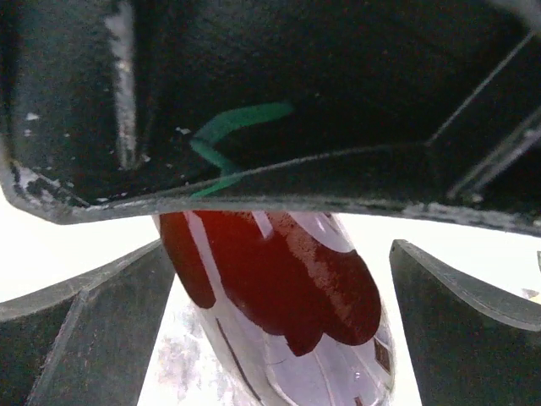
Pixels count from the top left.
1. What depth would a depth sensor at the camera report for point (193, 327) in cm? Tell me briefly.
Point (193, 327) is at a depth of 24.2 cm.
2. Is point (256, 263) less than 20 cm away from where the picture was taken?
yes
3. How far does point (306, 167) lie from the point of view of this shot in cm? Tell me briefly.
The camera depth at point (306, 167) is 5.2 cm.
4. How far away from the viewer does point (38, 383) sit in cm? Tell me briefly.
Along the camera's viewing axis, point (38, 383) is 7.5 cm out.
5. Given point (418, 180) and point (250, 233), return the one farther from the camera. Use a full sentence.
Given point (418, 180) and point (250, 233), the farther one from the lens is point (250, 233).
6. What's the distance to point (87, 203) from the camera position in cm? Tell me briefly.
The z-distance from the camera to point (87, 203) is 7.2 cm.
